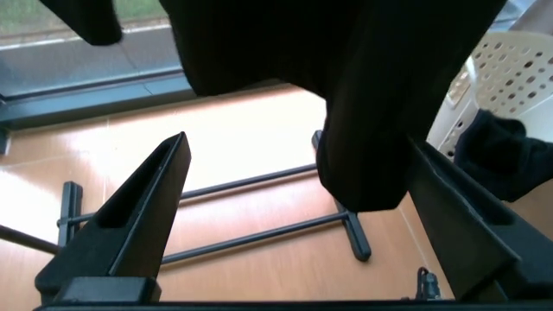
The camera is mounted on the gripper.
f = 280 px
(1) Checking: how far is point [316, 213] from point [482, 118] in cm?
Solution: 46.2 centimetres
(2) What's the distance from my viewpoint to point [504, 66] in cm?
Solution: 83.6 centimetres
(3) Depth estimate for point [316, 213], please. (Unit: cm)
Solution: 82.1 centimetres
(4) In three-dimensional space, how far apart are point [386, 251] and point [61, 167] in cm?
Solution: 102.1 centimetres
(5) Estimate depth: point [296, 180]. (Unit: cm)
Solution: 87.7 centimetres
